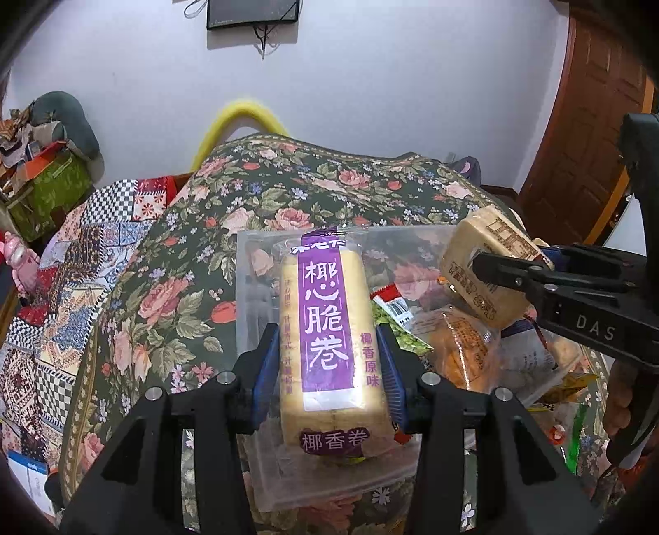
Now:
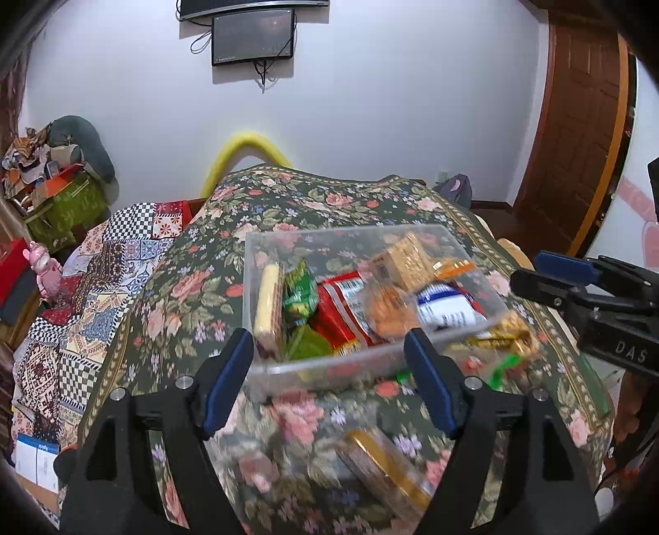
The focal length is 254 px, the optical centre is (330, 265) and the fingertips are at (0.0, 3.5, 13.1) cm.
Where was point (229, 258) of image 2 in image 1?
[215, 260]
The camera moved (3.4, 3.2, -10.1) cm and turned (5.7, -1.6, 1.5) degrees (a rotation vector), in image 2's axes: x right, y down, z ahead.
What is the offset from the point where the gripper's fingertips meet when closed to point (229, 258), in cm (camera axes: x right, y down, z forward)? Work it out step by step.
Match in image 1: (215, 260)
Lens distortion: small
Corrected for the turn = (215, 260) rotated by (-5.7, 1.6, -1.5) degrees = (223, 288)
Shift in y = 288 - 258 = 30 px
Pixels from centre = 288 - 265 = 23 px
Depth = (focal length · move down - pixels from centre · move ahead) / shift = (254 · 3.2 - 23 · (-10.1)) / 30 = (812.8 - (-232.3)) / 30 = 1045.1 / 30 = 34.8 cm
Right of the camera ≈ -14.6 cm
Down from the camera ≈ -1.0 cm
Offset = (right, down, depth) - fingertips = (-14.6, -1.0, 34.8) - (0.0, 3.5, 13.1) = (-14.6, -4.5, 21.7) cm
Would closing now pinch that exact spot? no
